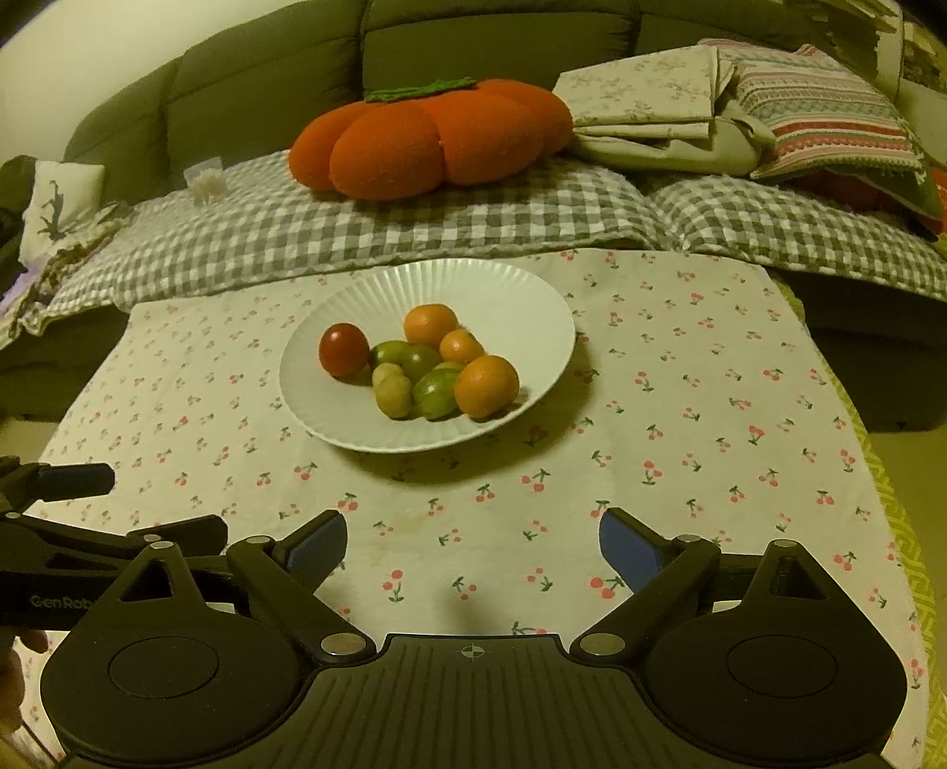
Q1. Would the red tomato near [343, 345] go between two walls 20 millimetres apart?
A1. no

Q2. Which is the more faraway one, the orange fruit near [488, 383] or the white ridged plate near [518, 316]?
A2. The more distant is the white ridged plate.

Q3. Teleop here, how wide is the orange fruit near [488, 383] so I can set the jaws?
A3. Just about 36 millimetres.

Q4. what is distance of the big orange pumpkin cushion near [392, 145] to the camera
A4. 388 millimetres or so.

